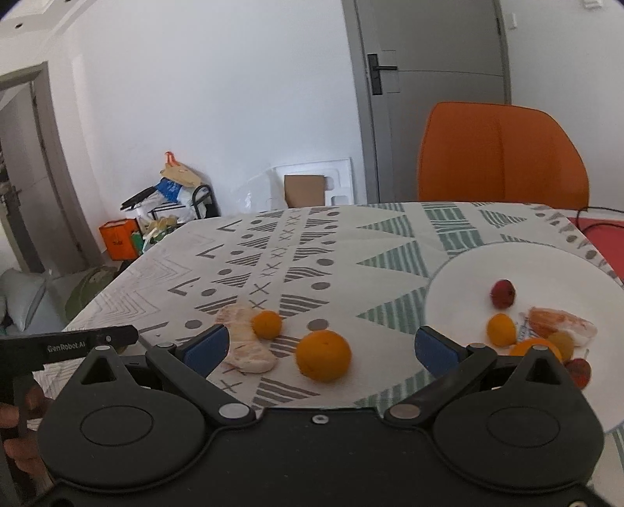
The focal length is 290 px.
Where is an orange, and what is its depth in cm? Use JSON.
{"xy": [321, 354], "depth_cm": 18.6}
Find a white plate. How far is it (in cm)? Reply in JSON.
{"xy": [549, 277], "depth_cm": 21.0}
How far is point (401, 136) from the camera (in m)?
1.43
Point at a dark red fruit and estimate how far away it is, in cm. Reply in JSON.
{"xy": [503, 293], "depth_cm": 20.8}
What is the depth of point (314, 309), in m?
0.26
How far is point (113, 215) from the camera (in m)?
2.07
